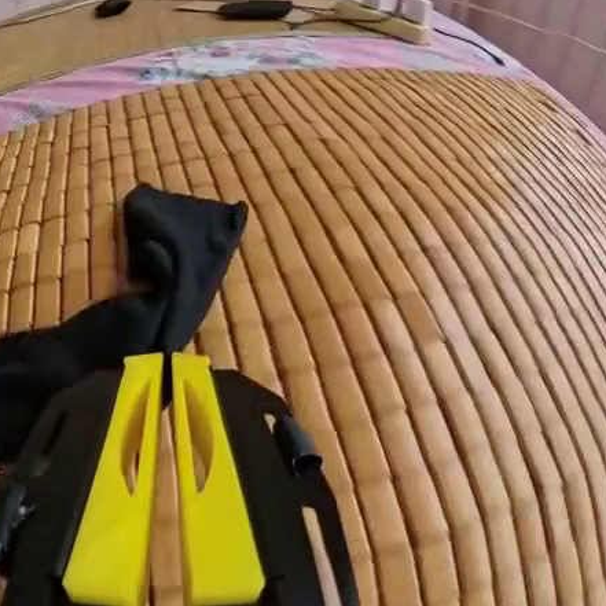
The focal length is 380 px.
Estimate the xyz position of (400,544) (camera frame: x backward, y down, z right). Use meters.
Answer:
(-0.218, 0.145, 0.072)

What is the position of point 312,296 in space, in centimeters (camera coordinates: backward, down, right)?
(-31.9, -0.6, 0.8)

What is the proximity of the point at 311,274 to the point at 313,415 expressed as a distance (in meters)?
0.123

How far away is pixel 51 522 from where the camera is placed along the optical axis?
51 millimetres

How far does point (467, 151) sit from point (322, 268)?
312 mm

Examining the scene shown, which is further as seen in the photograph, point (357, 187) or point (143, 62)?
point (143, 62)

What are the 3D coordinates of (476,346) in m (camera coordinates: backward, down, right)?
(-0.315, 0.031, 0.145)

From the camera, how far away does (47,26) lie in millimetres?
849

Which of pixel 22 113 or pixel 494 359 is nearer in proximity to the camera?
pixel 494 359

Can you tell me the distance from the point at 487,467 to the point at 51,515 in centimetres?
28.3

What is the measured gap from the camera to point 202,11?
0.822 meters

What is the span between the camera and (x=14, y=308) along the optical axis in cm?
27.1

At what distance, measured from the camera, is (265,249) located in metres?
0.343

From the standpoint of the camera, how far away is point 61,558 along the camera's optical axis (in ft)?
0.151

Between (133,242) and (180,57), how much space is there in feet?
1.641

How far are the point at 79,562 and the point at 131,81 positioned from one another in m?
0.692

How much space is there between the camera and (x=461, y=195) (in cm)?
42.8

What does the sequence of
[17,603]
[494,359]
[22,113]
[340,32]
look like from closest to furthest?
[17,603], [494,359], [22,113], [340,32]

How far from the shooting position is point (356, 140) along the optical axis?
1.524ft

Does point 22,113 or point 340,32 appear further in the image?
point 340,32

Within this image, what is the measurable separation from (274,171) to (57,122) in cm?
35.2

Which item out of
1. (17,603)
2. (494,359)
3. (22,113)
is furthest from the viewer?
(22,113)

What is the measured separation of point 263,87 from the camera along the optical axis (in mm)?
533
